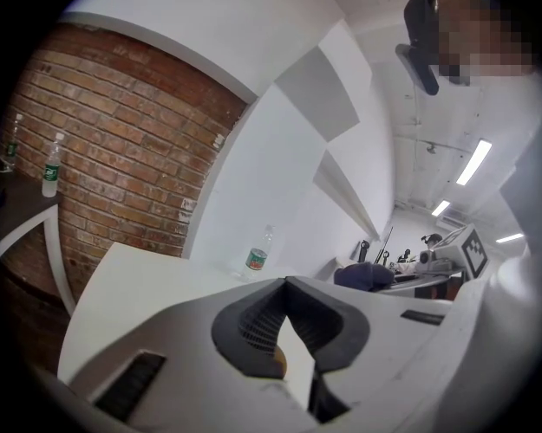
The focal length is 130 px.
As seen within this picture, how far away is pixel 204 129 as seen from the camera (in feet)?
1.459

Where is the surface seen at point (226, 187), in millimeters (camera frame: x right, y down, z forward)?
(-145, -94, 411)

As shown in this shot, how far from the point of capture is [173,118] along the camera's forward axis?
1.190 ft

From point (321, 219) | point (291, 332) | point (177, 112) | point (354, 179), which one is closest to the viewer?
point (291, 332)

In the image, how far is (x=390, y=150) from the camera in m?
1.483

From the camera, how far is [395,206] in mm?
2980

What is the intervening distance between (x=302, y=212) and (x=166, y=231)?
842 millimetres

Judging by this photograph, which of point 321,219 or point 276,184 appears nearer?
point 276,184

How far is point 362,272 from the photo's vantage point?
111 millimetres

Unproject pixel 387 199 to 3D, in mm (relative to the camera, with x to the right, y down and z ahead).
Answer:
(2436, -348, 2158)

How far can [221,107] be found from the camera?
441 mm

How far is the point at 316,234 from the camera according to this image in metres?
1.192

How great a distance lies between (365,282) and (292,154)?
514 mm

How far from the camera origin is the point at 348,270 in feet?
0.401

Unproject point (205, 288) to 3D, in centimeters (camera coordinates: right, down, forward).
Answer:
(-18.8, 20.5, 32.6)

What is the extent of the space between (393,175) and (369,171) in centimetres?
179.5

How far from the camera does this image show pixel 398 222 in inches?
112.29

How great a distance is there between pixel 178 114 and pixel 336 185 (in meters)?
1.186

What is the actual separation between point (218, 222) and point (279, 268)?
1.313ft

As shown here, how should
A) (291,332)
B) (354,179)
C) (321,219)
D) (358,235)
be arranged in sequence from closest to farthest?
(291,332) → (354,179) → (321,219) → (358,235)

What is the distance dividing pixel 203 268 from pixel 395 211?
4.689 meters

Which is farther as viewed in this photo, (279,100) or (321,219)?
(321,219)

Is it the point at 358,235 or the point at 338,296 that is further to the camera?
the point at 358,235
